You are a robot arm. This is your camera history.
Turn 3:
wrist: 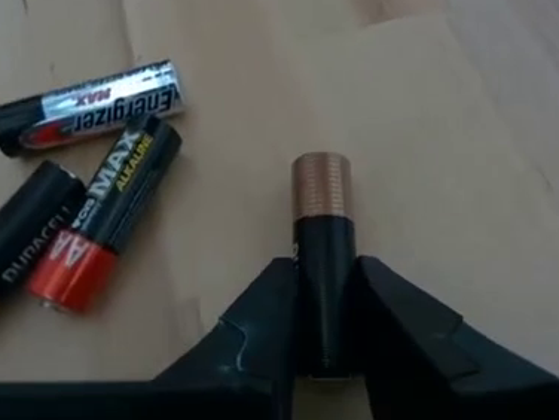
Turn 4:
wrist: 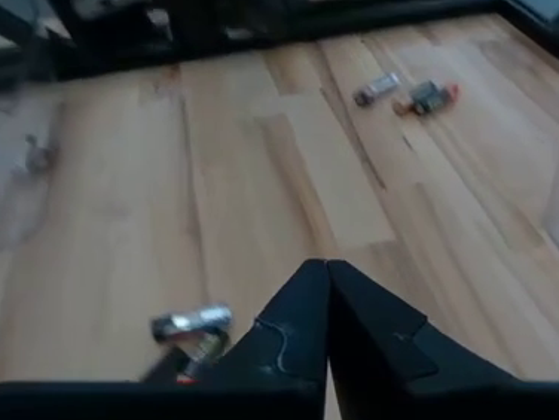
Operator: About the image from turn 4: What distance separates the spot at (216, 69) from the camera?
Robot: Approx. 52.1 cm.
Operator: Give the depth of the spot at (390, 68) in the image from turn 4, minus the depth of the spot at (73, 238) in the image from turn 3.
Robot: 41.1 cm.
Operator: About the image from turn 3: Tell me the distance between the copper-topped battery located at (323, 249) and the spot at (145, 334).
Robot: Approx. 3.7 cm.
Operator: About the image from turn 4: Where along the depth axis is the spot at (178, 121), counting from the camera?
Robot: Approx. 45.7 cm.
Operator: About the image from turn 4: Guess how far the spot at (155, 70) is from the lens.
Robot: Approx. 52.9 cm.
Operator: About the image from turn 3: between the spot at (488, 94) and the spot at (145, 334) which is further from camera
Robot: The spot at (488, 94).
